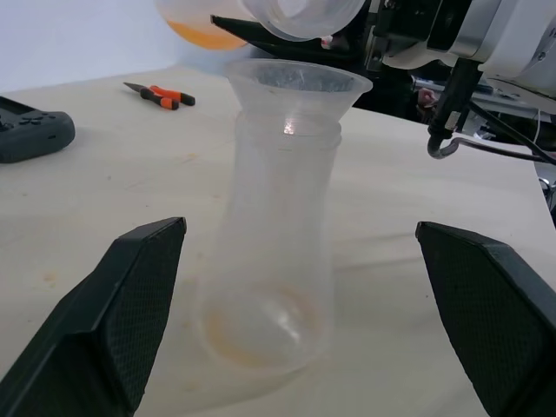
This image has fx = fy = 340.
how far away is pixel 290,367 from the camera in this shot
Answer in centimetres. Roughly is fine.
19 cm.
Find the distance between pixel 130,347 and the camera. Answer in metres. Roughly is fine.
0.06 m.
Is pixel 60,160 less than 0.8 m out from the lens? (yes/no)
Yes.
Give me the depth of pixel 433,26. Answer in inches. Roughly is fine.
7 in.
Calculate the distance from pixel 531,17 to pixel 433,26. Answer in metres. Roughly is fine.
0.04 m.
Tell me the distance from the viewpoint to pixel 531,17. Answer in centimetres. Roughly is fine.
16 cm.
